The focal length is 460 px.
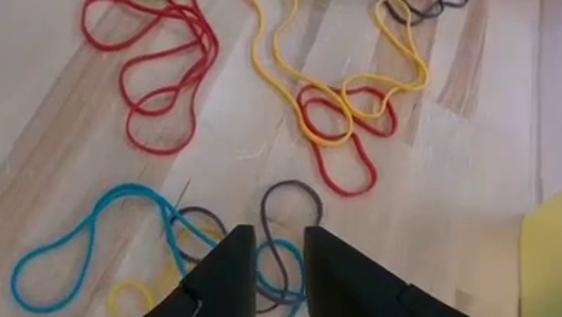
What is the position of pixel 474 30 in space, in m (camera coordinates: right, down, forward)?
(0.158, -0.105, 0.396)

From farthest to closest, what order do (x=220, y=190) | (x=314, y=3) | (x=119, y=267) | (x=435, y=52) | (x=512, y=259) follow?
1. (x=435, y=52)
2. (x=314, y=3)
3. (x=512, y=259)
4. (x=220, y=190)
5. (x=119, y=267)

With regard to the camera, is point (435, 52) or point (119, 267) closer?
point (119, 267)

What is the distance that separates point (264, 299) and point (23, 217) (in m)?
0.120

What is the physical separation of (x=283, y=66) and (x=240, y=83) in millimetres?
35

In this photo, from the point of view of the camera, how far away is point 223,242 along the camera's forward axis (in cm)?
9.4

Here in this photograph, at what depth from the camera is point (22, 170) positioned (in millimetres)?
213

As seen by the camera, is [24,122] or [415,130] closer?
[24,122]

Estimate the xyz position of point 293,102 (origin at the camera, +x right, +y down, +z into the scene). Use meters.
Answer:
(0.007, -0.035, 0.291)

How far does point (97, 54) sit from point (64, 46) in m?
0.018

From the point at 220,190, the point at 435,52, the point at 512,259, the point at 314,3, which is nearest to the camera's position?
the point at 220,190

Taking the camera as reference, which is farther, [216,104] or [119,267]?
[216,104]

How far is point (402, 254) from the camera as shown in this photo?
272 mm

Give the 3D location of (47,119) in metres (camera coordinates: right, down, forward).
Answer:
(-0.119, -0.020, 0.229)

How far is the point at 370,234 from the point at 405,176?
5.2 cm

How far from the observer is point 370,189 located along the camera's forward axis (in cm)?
28.3

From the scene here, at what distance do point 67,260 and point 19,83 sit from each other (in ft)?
0.321

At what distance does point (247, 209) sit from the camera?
24.8 cm

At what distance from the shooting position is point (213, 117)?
26.6cm

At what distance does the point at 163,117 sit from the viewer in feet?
0.835

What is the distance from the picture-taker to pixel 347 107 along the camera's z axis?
30.5cm

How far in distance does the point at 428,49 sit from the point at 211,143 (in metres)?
0.198

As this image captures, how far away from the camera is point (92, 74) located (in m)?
0.249
